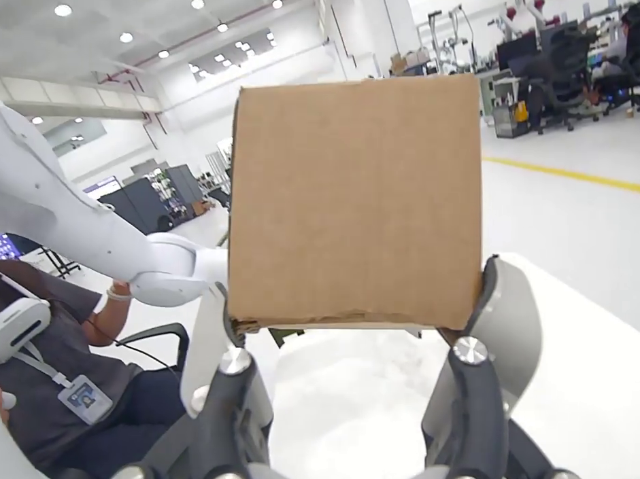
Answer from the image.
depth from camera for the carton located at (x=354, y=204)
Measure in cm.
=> About 10.2 cm.
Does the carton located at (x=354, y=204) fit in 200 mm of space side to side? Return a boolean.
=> True
